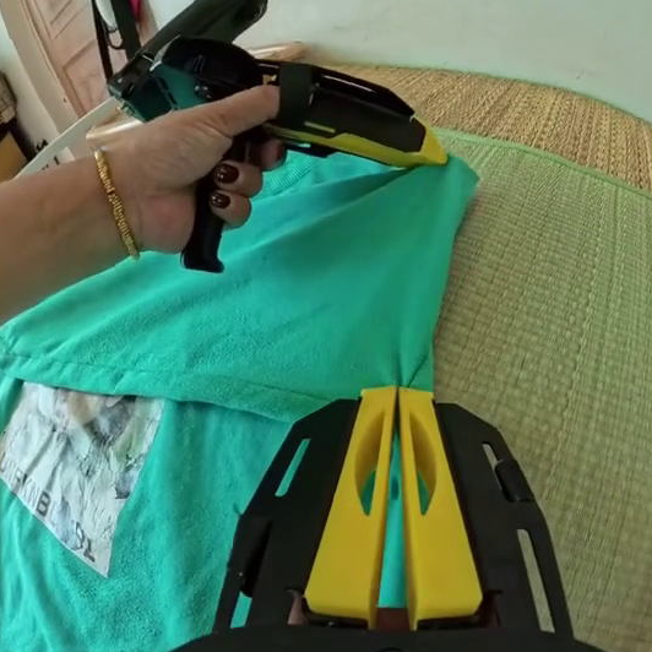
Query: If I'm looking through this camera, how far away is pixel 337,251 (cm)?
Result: approximately 23.8 cm
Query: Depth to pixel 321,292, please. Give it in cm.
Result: approximately 22.4 cm
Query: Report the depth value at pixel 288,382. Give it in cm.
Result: approximately 19.2 cm
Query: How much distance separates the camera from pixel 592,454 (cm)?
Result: approximately 13.2 cm
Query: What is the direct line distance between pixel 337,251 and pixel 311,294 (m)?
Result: approximately 0.037 m
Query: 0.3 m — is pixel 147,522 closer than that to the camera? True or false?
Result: true
